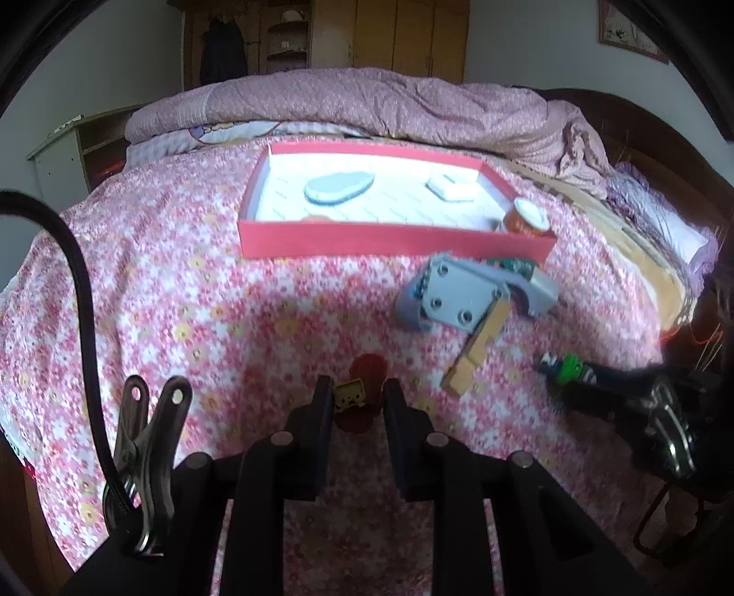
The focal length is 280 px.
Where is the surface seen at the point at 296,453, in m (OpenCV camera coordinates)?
(-0.017, 0.041, 0.074)

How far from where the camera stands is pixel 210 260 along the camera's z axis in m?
0.188

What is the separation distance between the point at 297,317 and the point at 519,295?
0.520ft

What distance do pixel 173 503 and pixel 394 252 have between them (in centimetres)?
19.8

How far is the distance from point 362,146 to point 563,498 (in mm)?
348

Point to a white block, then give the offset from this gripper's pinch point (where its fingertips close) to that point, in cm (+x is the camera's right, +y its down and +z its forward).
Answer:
[452,184], offset (10.4, -17.4, 13.4)

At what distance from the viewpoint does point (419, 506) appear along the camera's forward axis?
105 mm

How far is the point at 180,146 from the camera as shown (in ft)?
1.842

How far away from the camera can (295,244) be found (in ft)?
0.611

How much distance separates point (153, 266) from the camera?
0.181m

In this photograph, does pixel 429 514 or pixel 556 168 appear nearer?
pixel 429 514

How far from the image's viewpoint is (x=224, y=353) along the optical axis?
0.146 meters

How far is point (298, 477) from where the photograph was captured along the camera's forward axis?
6.6cm

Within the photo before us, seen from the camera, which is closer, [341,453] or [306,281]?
[341,453]

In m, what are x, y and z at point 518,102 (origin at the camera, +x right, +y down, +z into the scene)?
(0.471, -0.609, 0.533)

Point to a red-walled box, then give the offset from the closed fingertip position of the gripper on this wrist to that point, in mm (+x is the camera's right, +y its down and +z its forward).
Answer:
(395, 239), offset (29, -88, 64)

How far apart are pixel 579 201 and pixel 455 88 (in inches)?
19.07

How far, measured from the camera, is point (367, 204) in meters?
0.249

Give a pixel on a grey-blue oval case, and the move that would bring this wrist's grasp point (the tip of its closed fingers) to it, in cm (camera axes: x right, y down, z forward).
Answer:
[340, 186], offset (-1.4, -15.3, 11.0)

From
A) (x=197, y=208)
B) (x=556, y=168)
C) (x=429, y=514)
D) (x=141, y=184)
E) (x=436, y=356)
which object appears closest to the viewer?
(x=429, y=514)
